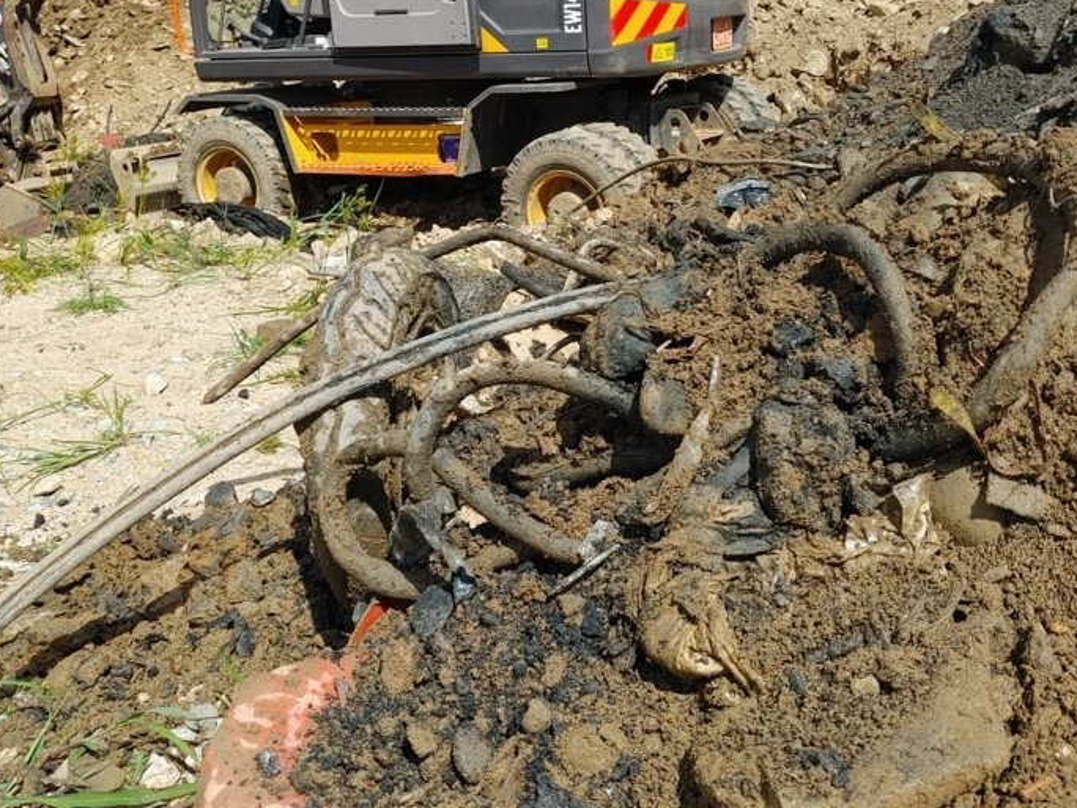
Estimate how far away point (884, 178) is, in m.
3.158
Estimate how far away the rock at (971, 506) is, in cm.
239.1
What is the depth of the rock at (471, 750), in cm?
231.1
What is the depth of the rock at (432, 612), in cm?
258.0
